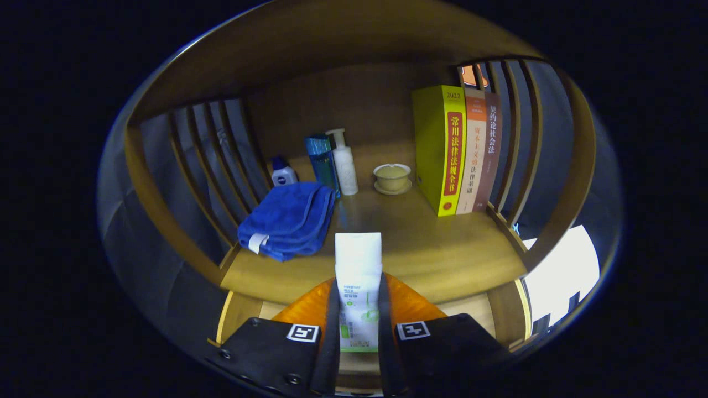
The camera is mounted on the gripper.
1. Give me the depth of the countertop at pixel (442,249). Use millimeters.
The countertop at pixel (442,249) appears at a camera distance of 270 mm.
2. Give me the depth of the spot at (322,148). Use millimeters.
The spot at (322,148) appears at a camera distance of 357 mm.
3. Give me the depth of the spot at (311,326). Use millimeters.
The spot at (311,326) appears at a camera distance of 66 mm.
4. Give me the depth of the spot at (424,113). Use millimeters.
The spot at (424,113) appears at a camera distance of 291 mm.
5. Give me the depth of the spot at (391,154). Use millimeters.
The spot at (391,154) appears at a camera distance of 425 mm.
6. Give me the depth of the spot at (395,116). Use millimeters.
The spot at (395,116) appears at a camera distance of 363 mm.
